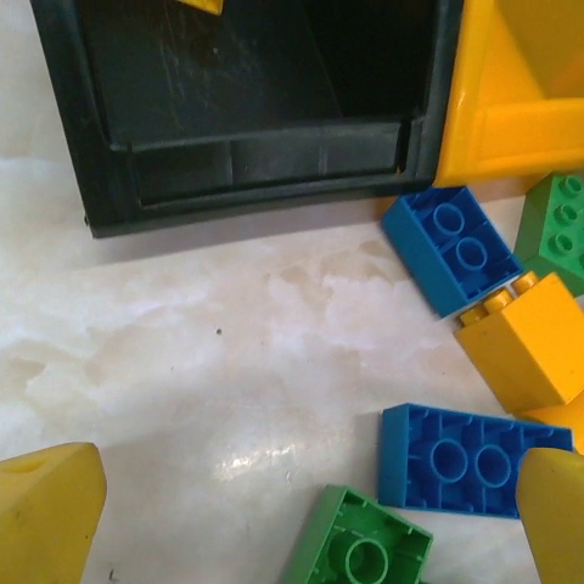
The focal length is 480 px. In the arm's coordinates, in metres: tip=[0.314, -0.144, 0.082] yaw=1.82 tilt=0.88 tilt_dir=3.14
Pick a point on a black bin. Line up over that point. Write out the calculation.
Black bin: at (254, 183)
Spot straight below the gripper: (248, 479)
Gap right in the image ≈ -0.009 m
Gap up in the image ≈ 0.089 m
Image right, in the arm's axes = (cos(yaw), sin(yaw)) = (cos(1.82), sin(1.82)) = (-0.247, 0.969)
Image up, in the arm's axes = (-sin(yaw), cos(yaw)) = (-0.969, -0.247)
Move = gap right · image right + gap up · image up = -0.009 · (-0.247, 0.969) + 0.089 · (-0.969, -0.247) = (-0.084, -0.031) m
New position = tip + move = (0.314, -0.144) + (-0.084, -0.031) = (0.230, -0.175) m
Length of the move = √((-0.084)² + (-0.031)²) = 0.090 m
Lined up already (within 0.02 m)? 0.090 ≥ 0.02, so no
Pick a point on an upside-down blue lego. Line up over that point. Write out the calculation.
Upside-down blue lego: at (454, 456)
Spot straight below the gripper: (248, 479)
Gap right in the image ≈ 0.063 m
Gap up in the image ≈ 0.008 m
Image right, in the arm's axes = (cos(yaw), sin(yaw)) = (cos(1.82), sin(1.82)) = (-0.247, 0.969)
Image up, in the arm's axes = (-sin(yaw), cos(yaw)) = (-0.969, -0.247)
Move = gap right · image right + gap up · image up = 0.063 · (-0.247, 0.969) + 0.008 · (-0.969, -0.247) = (-0.023, 0.059) m
New position = tip + move = (0.314, -0.144) + (-0.023, 0.059) = (0.291, -0.085) m
Length of the move = √((-0.023)² + 0.059²) = 0.063 m
Lined up already (within 0.02 m)? 0.063 ≥ 0.02, so no
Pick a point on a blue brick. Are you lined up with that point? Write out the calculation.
Blue brick: at (450, 242)
Spot straight below the gripper: (248, 479)
Gap right in the image ≈ 0.073 m
Gap up in the image ≈ 0.089 m
Image right, in the arm's axes = (cos(yaw), sin(yaw)) = (cos(1.82), sin(1.82)) = (-0.247, 0.969)
Image up, in the arm's axes = (-sin(yaw), cos(yaw)) = (-0.969, -0.247)
Move = gap right · image right + gap up · image up = 0.073 · (-0.247, 0.969) + 0.089 · (-0.969, -0.247) = (-0.104, 0.049) m
New position = tip + move = (0.314, -0.144) + (-0.104, 0.049) = (0.210, -0.095) m
Length of the move = √((-0.104)² + 0.049²) = 0.115 m
Lined up (within 0.02 m)? 0.115 ≥ 0.02, so no
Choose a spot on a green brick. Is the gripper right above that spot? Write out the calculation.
Green brick: at (567, 229)
Spot straight below the gripper: (248, 479)
Gap right in the image ≈ 0.128 m
Gap up in the image ≈ 0.102 m
Image right, in the arm's axes = (cos(yaw), sin(yaw)) = (cos(1.82), sin(1.82)) = (-0.247, 0.969)
Image up, in the arm's axes = (-sin(yaw), cos(yaw)) = (-0.969, -0.247)
Move = gap right · image right + gap up · image up = 0.128 · (-0.247, 0.969) + 0.102 · (-0.969, -0.247) = (-0.130, 0.099) m
New position = tip + move = (0.314, -0.144) + (-0.130, 0.099) = (0.184, -0.045) m
Length of the move = √((-0.130)² + 0.099²) = 0.163 m
Lined up (within 0.02 m)? 0.163 ≥ 0.02, so no
